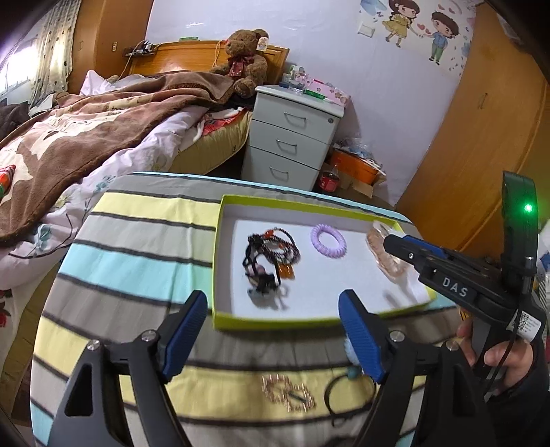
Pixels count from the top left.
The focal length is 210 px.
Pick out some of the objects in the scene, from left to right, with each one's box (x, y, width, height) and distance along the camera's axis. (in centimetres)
- gray drawer cabinet: [241, 86, 103, 104]; 88.5 cm
- pink tissue box: [306, 79, 45, 29]; 93.7 cm
- purple spiral hair tie: [310, 224, 37, 34]; 26.3 cm
- orange box: [330, 150, 48, 35]; 110.5 cm

